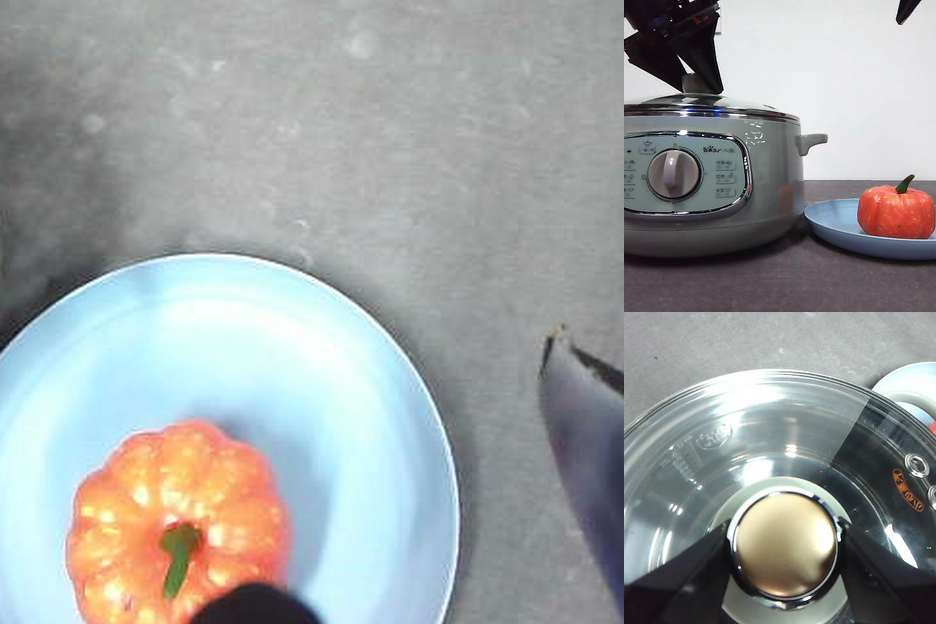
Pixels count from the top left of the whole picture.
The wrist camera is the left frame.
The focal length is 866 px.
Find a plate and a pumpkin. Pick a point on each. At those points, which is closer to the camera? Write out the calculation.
Plate: at (322, 366), depth ≈ 36.5 cm
Pumpkin: at (178, 530), depth ≈ 28.7 cm
Compare the depths: 28.7 < 36.5
Answer: pumpkin
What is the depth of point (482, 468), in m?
0.347
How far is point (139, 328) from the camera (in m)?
0.380
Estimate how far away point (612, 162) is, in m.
0.407
